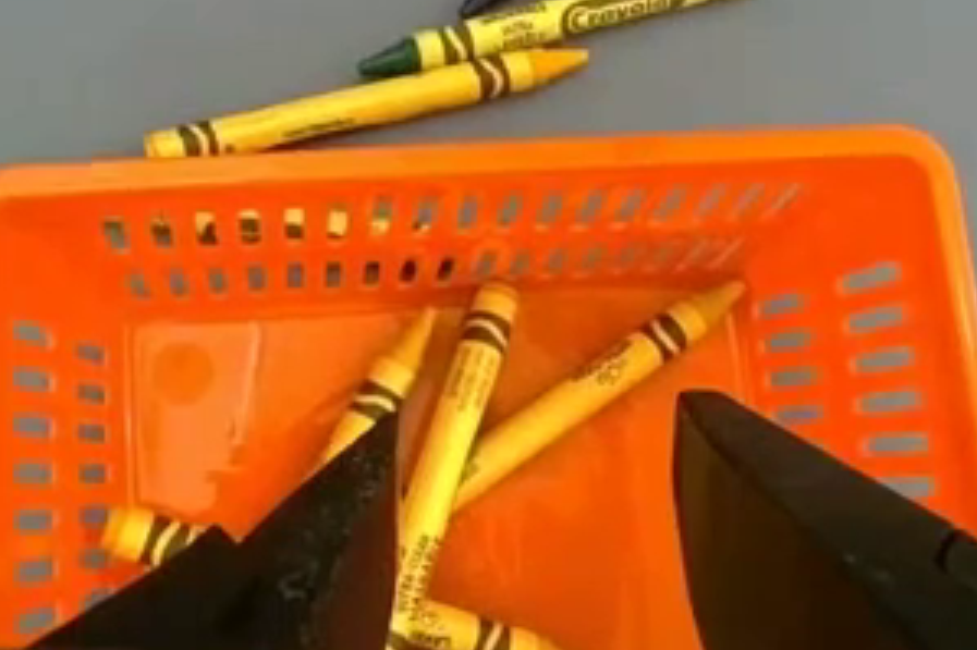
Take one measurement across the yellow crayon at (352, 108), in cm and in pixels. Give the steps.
True size ≈ 9.1 cm
Endpoints: (149, 153), (587, 58)
Apparent size = √((587 - 149)² + (153 - 58)²) = 448 px
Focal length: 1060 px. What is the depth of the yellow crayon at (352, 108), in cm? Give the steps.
Depth = focal length × true size / apparent size = 1060 × 9.1 / 448 = 21.5 cm
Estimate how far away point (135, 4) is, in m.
0.217
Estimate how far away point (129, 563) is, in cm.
18.1
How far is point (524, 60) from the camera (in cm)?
21.7
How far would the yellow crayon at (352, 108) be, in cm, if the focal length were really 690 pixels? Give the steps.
Depth = focal length × true size / apparent size = 690 × 9.1 / 448 = 14.0 cm
